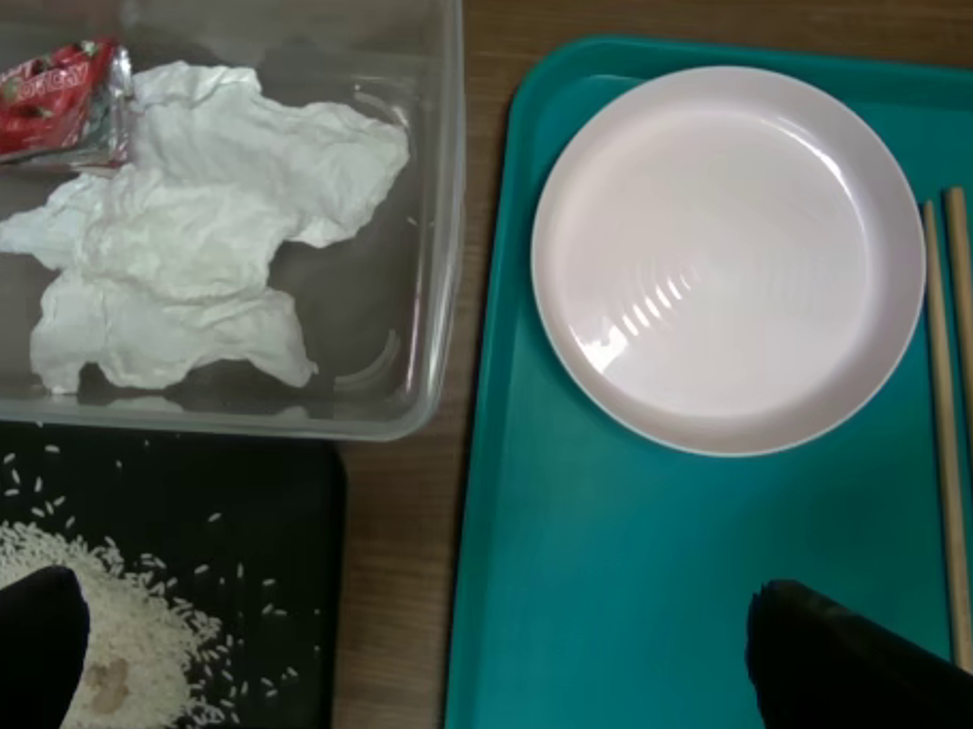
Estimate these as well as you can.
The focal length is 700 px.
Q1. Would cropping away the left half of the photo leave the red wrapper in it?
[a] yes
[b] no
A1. [b] no

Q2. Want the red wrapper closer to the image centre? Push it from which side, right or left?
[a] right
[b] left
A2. [b] left

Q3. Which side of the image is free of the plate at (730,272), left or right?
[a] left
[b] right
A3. [a] left

